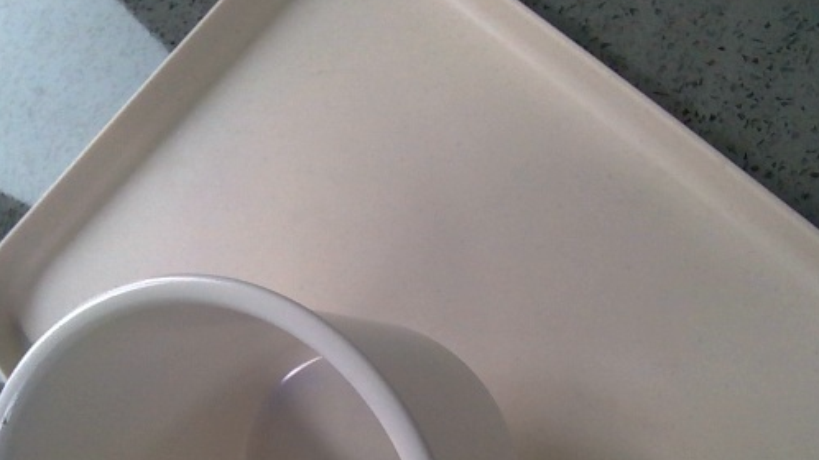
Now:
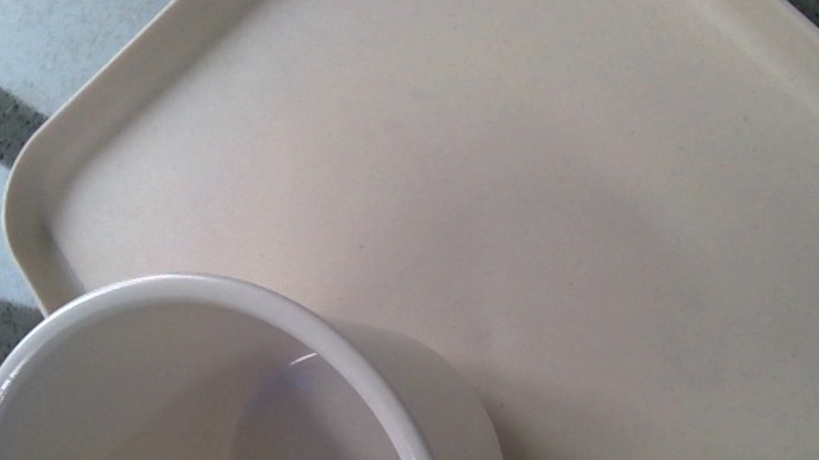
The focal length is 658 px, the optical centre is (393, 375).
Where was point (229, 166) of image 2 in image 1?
[177, 255]
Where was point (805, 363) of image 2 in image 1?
[689, 378]
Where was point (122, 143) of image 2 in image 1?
[80, 243]
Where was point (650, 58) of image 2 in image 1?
[530, 128]
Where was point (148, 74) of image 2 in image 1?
[98, 180]
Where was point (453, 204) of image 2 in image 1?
[376, 269]
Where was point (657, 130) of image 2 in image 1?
[543, 189]
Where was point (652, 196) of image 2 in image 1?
[545, 246]
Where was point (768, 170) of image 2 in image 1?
[640, 214]
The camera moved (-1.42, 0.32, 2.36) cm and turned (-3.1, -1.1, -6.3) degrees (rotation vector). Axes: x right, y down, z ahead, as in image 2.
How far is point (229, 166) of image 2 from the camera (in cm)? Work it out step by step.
In image 1: (177, 255)
Lens distortion: small
Corrected for the turn = (177, 255) rotated by (3.1, 1.1, 6.3) degrees = (205, 196)
Disparity in y = 196 - 166 = 30 px
Pixels from centre = 196 - 375 = -179 px
Depth = (focal length * move down - pixels from centre * move ahead) / disparity = (658 * 0.32 - (-179) * 2.36) / 30 = (210.56 - (-422.44)) / 30 = 633 / 30 = 21.1 cm
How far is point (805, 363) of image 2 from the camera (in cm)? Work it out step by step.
In image 1: (689, 378)
Lens distortion: small
Corrected for the turn = (689, 378) rotated by (3.1, 1.1, 6.3) degrees = (704, 376)
Disparity in x = 704 - 805 = -101 px
Pixels from centre = 704 - 393 = 311 px
Depth = (focal length * move right - pixels from centre * move ahead) / disparity = (658 * (-1.42) - 311 * 2.36) / (-101) = (-934.36 - 733.96) / (-101) = -1668.32 / (-101) = 16.5 cm
